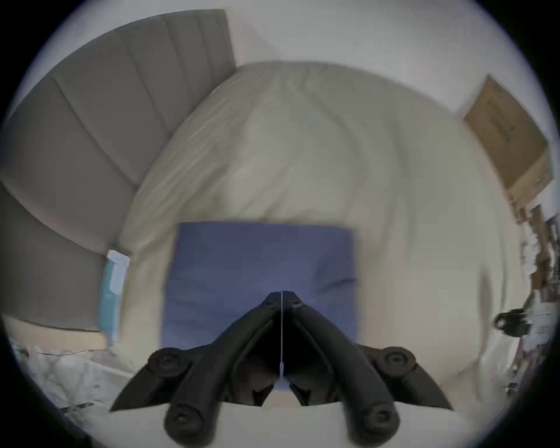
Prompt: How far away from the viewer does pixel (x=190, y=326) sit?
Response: 16.1 cm.

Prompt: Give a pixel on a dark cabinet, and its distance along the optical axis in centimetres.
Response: Not in frame.

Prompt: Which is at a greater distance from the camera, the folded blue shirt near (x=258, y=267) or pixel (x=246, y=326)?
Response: The folded blue shirt near (x=258, y=267).

